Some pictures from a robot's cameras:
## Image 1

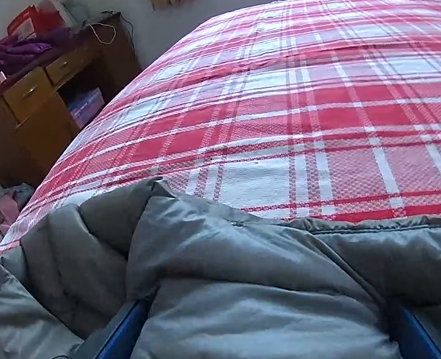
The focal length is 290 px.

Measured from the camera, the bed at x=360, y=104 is 8.4 in away.
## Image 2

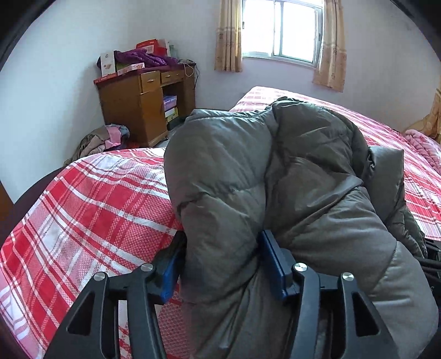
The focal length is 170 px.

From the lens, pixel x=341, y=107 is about 37.9 in away.
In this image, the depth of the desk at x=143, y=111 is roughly 45.8 in.
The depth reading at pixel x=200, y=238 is 3.5 in.
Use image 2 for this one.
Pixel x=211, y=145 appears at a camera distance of 4.1 in.
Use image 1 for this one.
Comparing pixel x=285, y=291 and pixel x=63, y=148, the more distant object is pixel x=63, y=148.
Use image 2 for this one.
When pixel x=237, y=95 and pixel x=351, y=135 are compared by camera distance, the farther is pixel x=237, y=95.
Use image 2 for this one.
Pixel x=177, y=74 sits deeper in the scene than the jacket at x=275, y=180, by 51.7 in.
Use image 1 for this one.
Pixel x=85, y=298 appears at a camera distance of 4.8 in.
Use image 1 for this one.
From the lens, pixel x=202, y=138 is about 9.5 in away.
